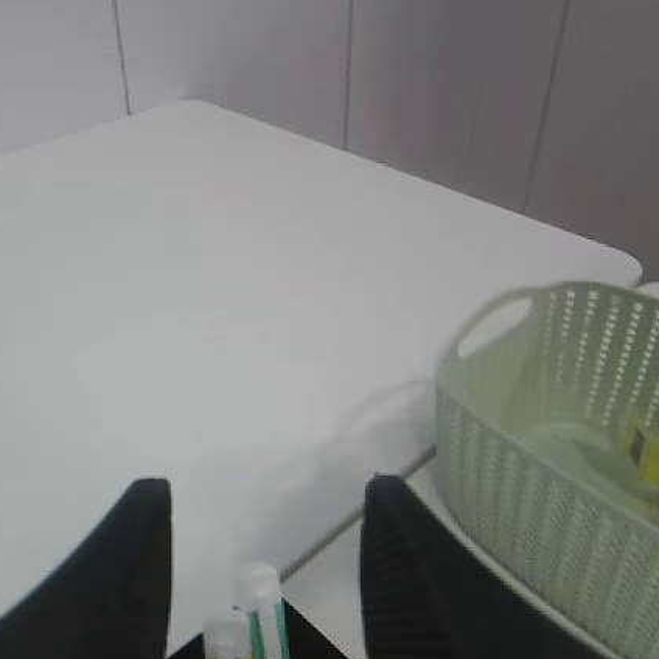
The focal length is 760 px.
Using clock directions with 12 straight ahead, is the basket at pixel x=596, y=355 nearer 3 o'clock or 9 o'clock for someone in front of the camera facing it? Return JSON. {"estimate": "9 o'clock"}
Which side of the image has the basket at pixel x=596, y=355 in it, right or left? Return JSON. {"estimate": "right"}
